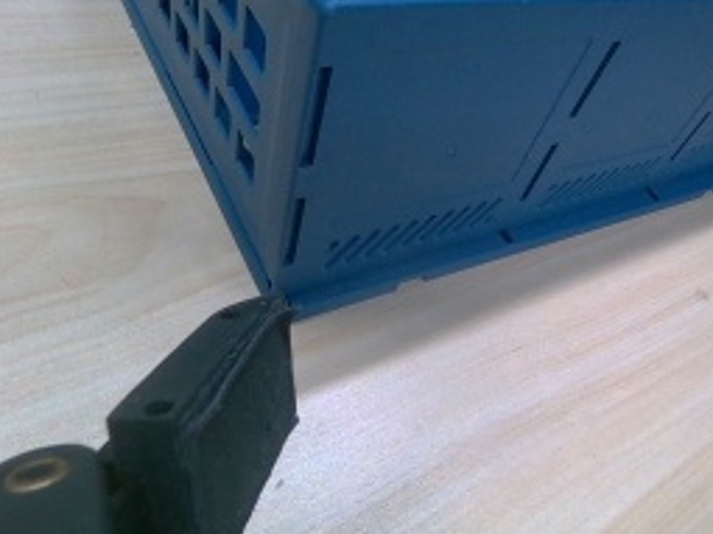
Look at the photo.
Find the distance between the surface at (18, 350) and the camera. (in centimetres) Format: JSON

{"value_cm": 15.8}

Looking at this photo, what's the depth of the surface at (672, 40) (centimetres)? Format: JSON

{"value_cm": 16.0}

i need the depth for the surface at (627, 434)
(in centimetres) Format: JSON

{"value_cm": 17.7}

